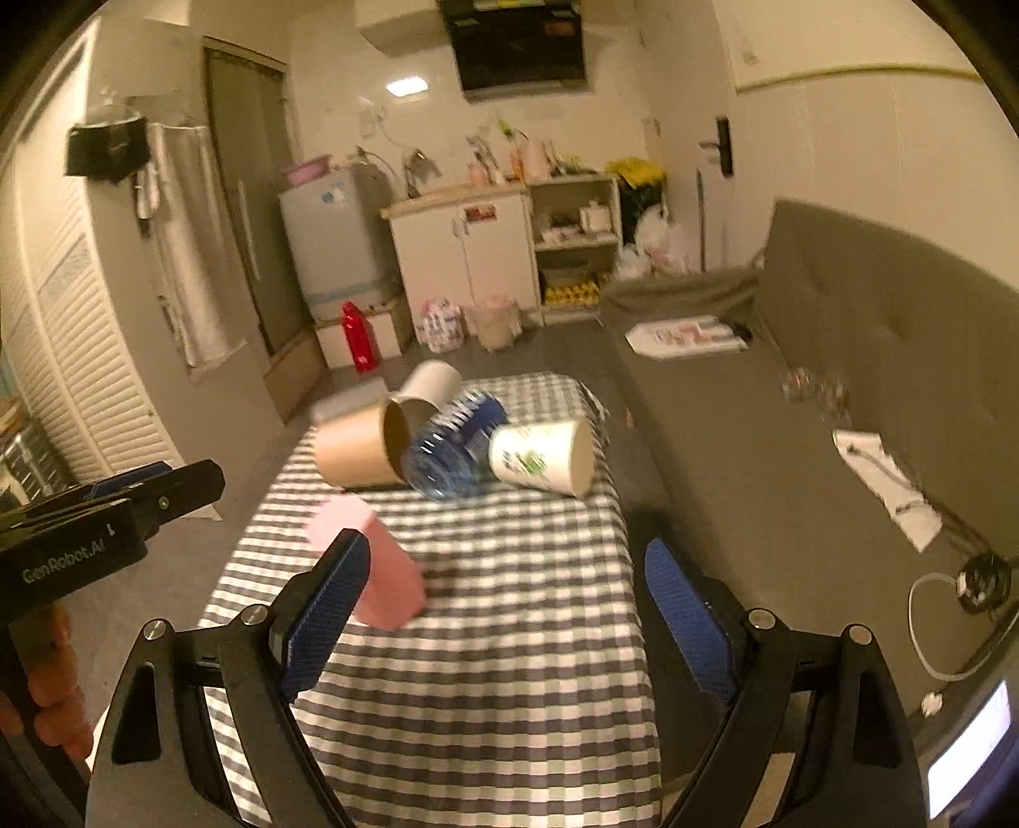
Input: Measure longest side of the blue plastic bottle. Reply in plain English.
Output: About 11.8 centimetres.
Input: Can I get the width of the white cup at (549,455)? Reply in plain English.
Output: roughly 5.7 centimetres
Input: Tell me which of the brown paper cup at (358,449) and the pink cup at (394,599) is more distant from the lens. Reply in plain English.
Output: The brown paper cup is further away.
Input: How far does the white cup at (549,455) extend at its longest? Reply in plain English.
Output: Best guess, 9.6 centimetres.
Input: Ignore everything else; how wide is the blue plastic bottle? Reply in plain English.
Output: Approximately 6.6 centimetres.
